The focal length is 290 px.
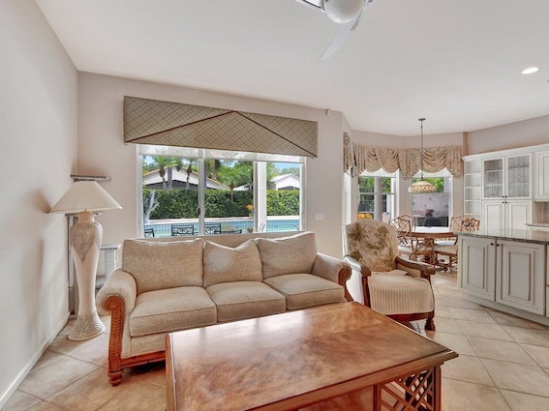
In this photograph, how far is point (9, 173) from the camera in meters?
1.90

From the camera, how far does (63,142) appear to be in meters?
2.92

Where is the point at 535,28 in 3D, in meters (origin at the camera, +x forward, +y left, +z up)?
(2.44, -2.27, 1.54)

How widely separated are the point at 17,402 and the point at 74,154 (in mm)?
2451

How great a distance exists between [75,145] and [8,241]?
5.92 ft

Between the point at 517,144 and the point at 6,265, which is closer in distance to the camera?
the point at 6,265

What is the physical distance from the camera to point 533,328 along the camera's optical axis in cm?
274

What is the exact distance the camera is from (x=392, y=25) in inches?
96.1

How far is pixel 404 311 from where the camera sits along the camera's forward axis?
2.66 metres

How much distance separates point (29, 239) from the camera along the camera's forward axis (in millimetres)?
2190

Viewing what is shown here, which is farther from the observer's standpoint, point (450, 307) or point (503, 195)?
point (503, 195)

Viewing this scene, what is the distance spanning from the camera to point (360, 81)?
3585 mm

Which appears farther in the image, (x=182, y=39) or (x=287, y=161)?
(x=287, y=161)

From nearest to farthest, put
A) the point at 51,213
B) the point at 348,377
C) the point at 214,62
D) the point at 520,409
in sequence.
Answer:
1. the point at 348,377
2. the point at 520,409
3. the point at 51,213
4. the point at 214,62

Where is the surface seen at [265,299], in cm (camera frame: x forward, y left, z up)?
(237, 7, -78)

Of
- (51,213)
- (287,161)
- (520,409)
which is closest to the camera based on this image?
(520,409)

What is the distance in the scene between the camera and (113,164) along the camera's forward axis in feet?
11.7

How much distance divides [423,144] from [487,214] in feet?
6.19

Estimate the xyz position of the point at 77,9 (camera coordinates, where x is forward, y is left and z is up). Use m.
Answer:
(2.31, 1.57, 1.57)

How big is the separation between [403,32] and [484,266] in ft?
8.66

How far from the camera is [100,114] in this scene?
137 inches

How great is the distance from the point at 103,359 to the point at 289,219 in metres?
3.05

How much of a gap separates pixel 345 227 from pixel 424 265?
92 cm
